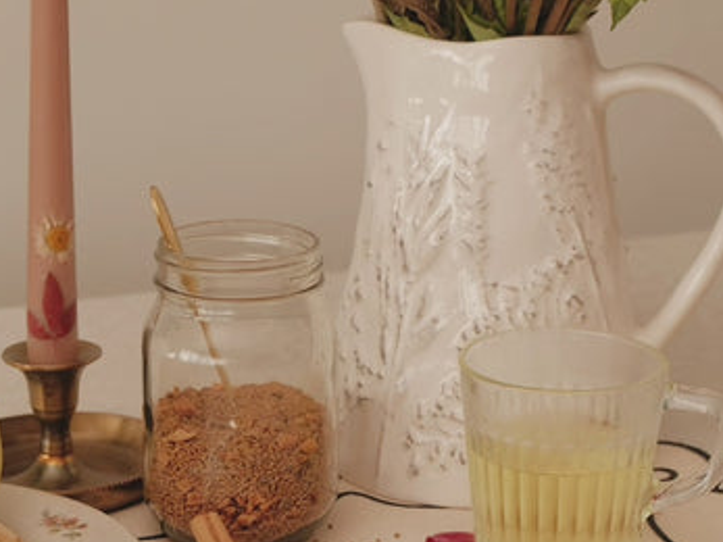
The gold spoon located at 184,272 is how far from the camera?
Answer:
93.5 cm from the camera.
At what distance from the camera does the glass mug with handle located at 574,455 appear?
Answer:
About 90.0 cm from the camera.
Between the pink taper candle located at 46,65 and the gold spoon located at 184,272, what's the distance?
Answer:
Best guess: 9.1 cm.
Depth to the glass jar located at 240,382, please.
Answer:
Its depth is about 94.7 cm.
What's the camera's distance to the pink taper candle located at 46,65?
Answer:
It's 95.3 cm away.
